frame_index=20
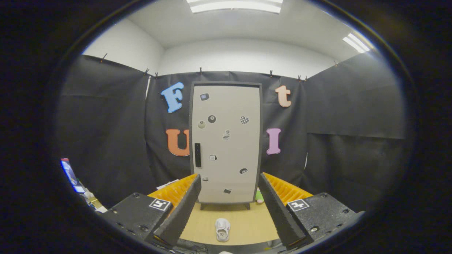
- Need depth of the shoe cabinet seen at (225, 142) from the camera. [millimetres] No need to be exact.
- 591 millimeters
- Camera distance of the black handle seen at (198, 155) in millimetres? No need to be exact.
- 585 millimeters
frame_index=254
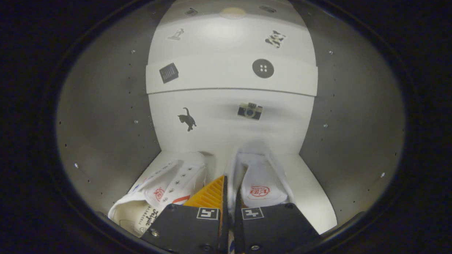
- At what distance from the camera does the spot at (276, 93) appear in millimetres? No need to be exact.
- 196 millimeters
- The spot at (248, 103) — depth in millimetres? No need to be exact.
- 207 millimeters
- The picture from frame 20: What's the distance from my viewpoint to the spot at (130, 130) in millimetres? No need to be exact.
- 897 millimeters
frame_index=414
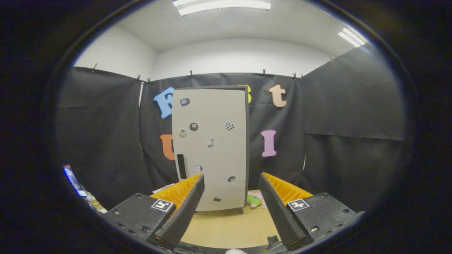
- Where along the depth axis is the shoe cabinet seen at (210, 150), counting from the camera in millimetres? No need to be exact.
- 497 millimeters
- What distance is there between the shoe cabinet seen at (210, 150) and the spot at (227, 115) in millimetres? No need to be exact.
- 190 millimeters
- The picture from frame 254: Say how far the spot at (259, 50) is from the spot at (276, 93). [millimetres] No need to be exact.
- 103 millimeters
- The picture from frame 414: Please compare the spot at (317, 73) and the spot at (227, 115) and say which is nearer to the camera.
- the spot at (227, 115)
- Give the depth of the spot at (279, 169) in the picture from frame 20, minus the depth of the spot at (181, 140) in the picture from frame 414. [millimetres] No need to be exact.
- 713 millimeters
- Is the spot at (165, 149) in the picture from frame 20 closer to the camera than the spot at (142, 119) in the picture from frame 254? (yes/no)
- no
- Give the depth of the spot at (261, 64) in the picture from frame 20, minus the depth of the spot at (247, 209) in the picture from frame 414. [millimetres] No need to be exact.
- 558 millimeters
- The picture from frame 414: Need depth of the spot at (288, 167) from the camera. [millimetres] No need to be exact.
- 1120 millimeters
